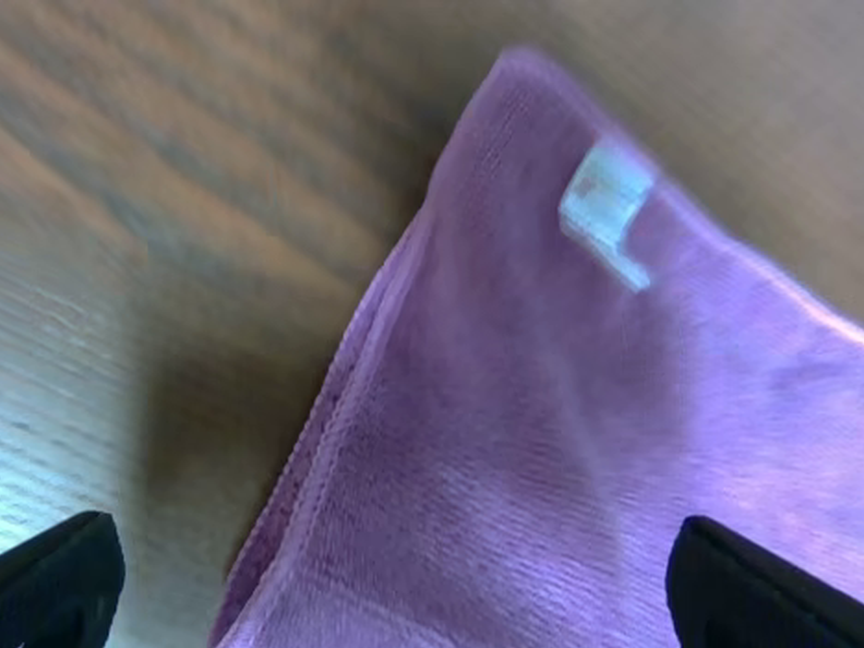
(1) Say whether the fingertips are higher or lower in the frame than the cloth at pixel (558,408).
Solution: lower
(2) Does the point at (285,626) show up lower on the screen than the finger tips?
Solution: yes
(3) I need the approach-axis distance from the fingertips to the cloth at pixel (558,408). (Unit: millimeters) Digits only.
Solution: 69
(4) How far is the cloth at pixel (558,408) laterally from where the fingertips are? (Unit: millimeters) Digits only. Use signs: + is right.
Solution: 48
